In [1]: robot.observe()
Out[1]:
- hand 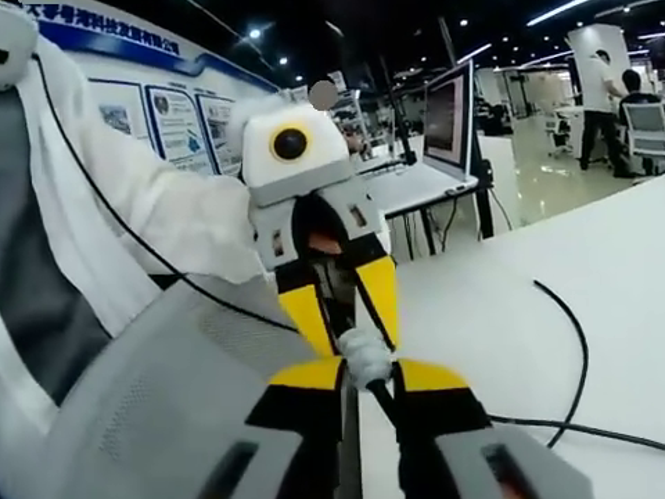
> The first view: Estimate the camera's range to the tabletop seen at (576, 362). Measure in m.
Seen from the camera, the tabletop seen at (576, 362) lies at a depth of 0.24 meters.
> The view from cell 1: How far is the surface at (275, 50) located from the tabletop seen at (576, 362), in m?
The distance of the surface at (275, 50) from the tabletop seen at (576, 362) is about 4.86 meters.
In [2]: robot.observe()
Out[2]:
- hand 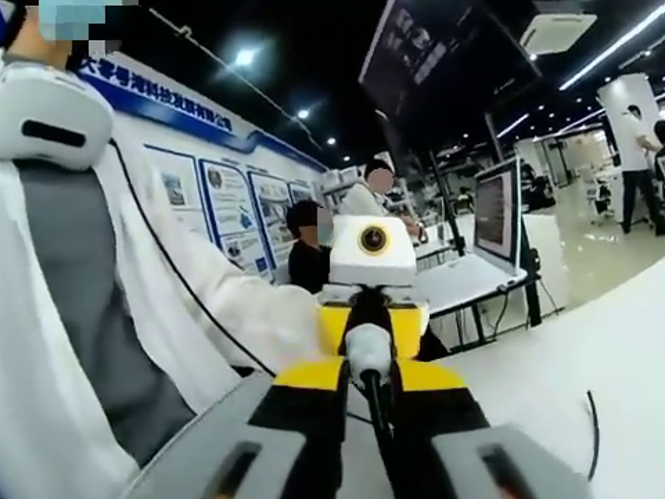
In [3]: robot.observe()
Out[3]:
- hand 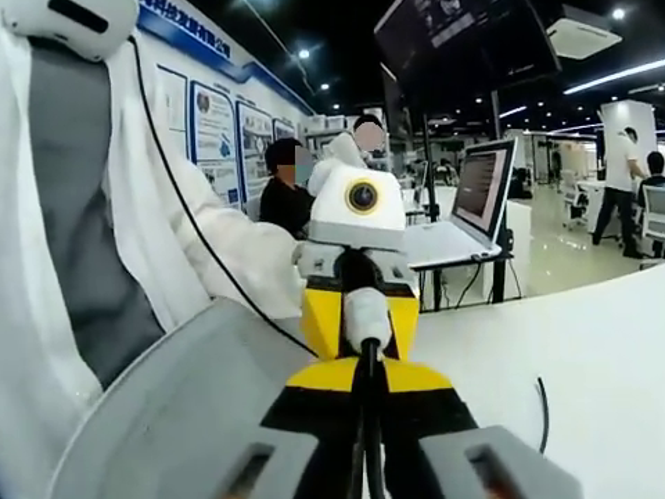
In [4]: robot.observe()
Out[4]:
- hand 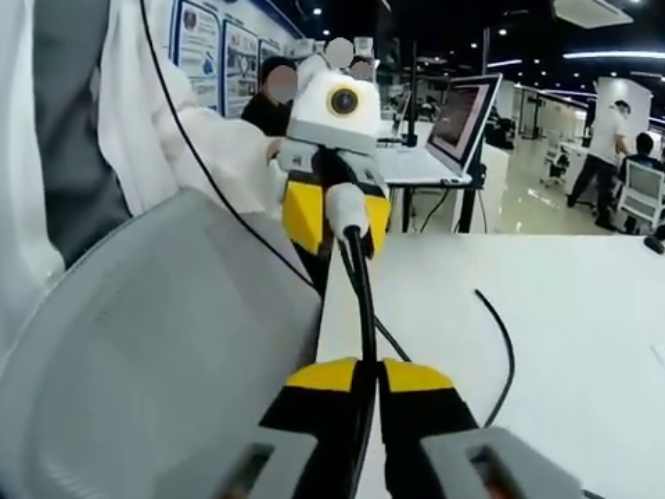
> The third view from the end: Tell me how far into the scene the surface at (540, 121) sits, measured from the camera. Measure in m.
The z-distance from the camera to the surface at (540, 121) is 4.08 meters.
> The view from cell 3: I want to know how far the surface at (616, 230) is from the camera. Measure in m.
From the lens, the surface at (616, 230) is about 2.33 meters away.
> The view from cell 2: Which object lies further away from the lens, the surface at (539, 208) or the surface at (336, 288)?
Checking the surface at (539, 208) against the surface at (336, 288), the farther from the camera turns out to be the surface at (539, 208).
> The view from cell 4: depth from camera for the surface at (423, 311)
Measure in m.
The depth at the surface at (423, 311) is 0.44 meters.
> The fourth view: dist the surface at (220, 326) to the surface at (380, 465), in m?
Measured in 3D, the distance from the surface at (220, 326) to the surface at (380, 465) is 0.21 meters.
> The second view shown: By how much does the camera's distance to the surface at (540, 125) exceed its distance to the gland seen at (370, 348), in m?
The difference in camera distance, the surface at (540, 125) minus the gland seen at (370, 348), is 3.97 meters.
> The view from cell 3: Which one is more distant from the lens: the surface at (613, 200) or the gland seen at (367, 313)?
Comparing the surface at (613, 200) with the gland seen at (367, 313), the object at greater depth is the surface at (613, 200).
